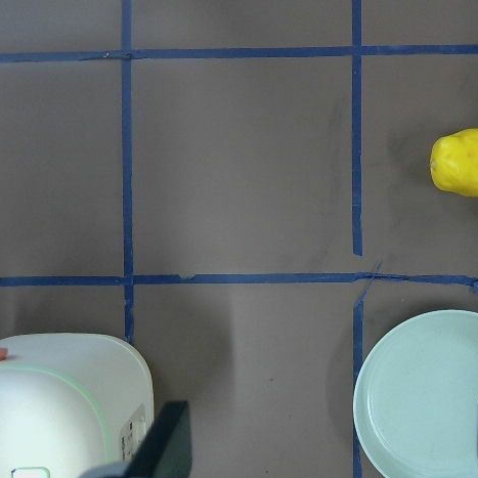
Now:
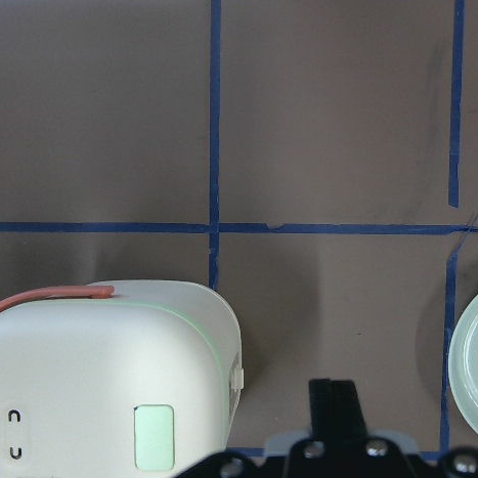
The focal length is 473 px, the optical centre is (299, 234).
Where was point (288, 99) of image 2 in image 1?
[197, 156]
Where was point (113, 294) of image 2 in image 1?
[7, 356]
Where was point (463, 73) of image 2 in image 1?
[362, 128]
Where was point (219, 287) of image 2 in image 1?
[135, 336]
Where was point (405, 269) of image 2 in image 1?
[314, 316]
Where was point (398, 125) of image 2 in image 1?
[303, 178]
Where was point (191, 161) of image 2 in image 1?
[106, 216]
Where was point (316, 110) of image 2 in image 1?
[224, 165]
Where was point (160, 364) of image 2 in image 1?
[36, 429]
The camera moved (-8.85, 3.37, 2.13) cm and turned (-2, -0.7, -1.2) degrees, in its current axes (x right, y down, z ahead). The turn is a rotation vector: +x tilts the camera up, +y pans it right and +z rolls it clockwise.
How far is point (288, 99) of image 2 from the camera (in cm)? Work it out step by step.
Same point in image 1: (197, 156)
Lens distortion: small
With the camera's turn undone = (197, 156) rotated by (2, 0.7, 1.2) degrees = (204, 137)
Shift in x = 204 - 288 = -84 px
Pixels from centre = 204 - 299 = -95 px
Depth = (focal length · move right - pixels from centre · move ahead) / shift = (473 · (-8.85) - (-95) · 2.13) / (-84) = (-4186.05 - (-202.35)) / (-84) = -3983.7 / (-84) = 47.4 cm
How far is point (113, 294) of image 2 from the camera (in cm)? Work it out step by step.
Same point in image 1: (7, 356)
Lens distortion: small
With the camera's turn undone = (7, 356) rotated by (2, 0.7, 1.2) degrees = (15, 332)
Shift in x = 15 - 113 = -98 px
Pixels from centre = 15 - 299 = -284 px
Depth = (focal length · move right - pixels from centre · move ahead) / shift = (473 · (-8.85) - (-284) · 2.13) / (-98) = (-4186.05 - (-604.92)) / (-98) = -3581.13 / (-98) = 36.5 cm
